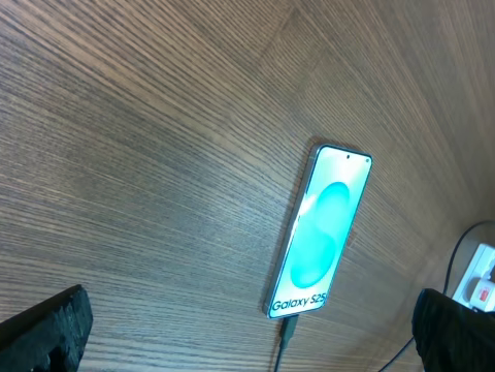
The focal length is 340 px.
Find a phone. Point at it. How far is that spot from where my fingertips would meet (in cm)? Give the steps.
Where the fingertips would meet: pixel (254, 305), depth ≈ 9.5 cm
Phone: pixel (337, 169), depth ≈ 25.7 cm
Ahead = object depth − fingertip depth = 25.7 − 9.5 = 16.2 cm
Right of the fingertips ≈ 6.3 cm
Down from the fingertips ≈ -4.7 cm
Total distance = √(ahead² + right² + down²) = √(16.2² + 6.3² + (-4.7)²) = 18.0 cm
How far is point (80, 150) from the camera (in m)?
0.152
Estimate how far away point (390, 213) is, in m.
0.346
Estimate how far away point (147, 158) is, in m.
0.173
